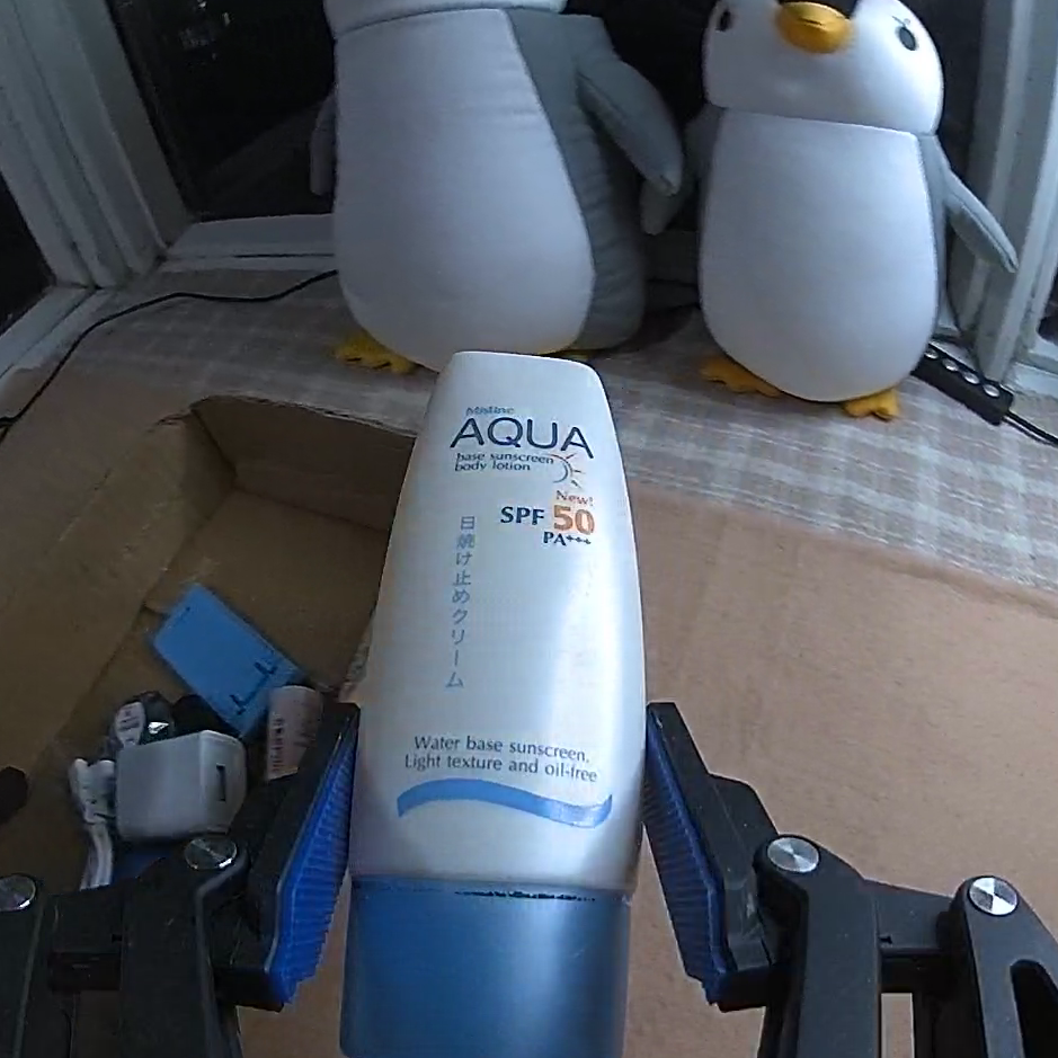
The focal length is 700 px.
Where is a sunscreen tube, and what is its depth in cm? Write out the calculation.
Position in the image: (505, 675)
Opposite edges: (361, 709), (643, 725)
Size in the image = sqrt((643 - 361)^2 + (725 - 709)^2) = 282 px
Actual size ≈ 4.4 cm
Distance = focal length * actual size / size in the image = 700 * 4.4 / 282 = 10.9 cm
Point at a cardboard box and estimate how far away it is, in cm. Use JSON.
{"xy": [242, 497], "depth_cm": 33.9}
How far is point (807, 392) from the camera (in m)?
0.313
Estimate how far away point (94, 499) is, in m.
0.274
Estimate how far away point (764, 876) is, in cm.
7.1
